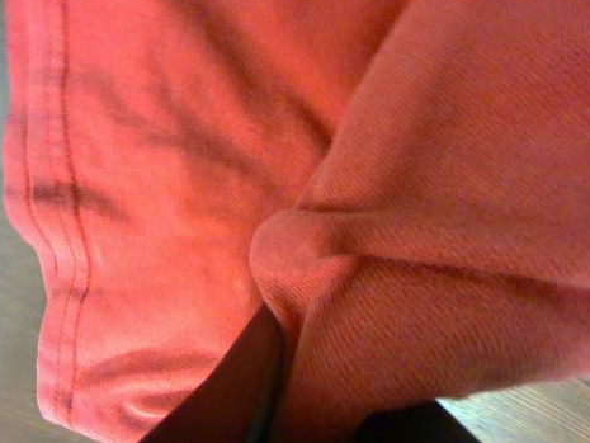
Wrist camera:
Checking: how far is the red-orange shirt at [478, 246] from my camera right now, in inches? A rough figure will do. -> approx. 3in
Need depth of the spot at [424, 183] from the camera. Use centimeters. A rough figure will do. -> approx. 9cm
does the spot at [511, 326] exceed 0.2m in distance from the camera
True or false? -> false
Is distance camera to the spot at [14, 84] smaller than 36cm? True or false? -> true
